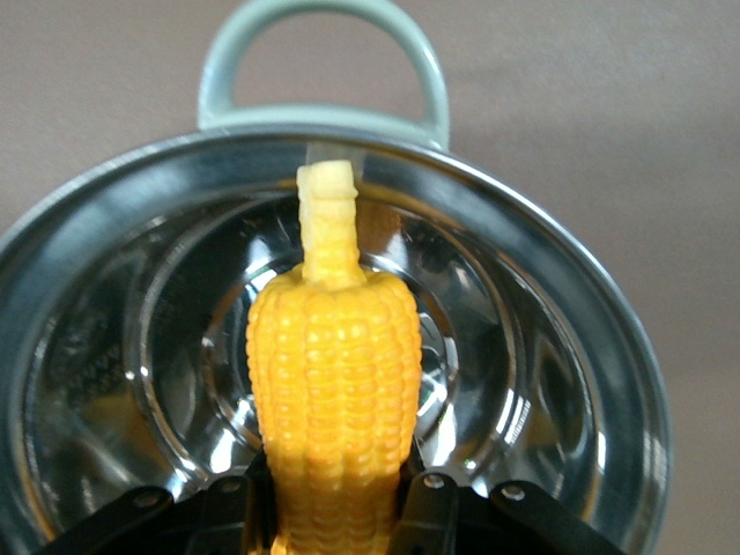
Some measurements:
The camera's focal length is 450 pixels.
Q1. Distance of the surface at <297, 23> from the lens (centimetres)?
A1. 23.0 centimetres.

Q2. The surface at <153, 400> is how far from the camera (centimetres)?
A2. It's 19.7 centimetres away.

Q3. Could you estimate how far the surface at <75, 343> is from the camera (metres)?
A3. Around 0.171 metres.

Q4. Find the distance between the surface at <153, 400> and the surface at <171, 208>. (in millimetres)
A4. About 101 millimetres apart.

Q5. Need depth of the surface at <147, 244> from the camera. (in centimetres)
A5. It's roughly 16.1 centimetres from the lens.

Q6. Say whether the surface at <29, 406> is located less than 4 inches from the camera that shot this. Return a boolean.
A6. false

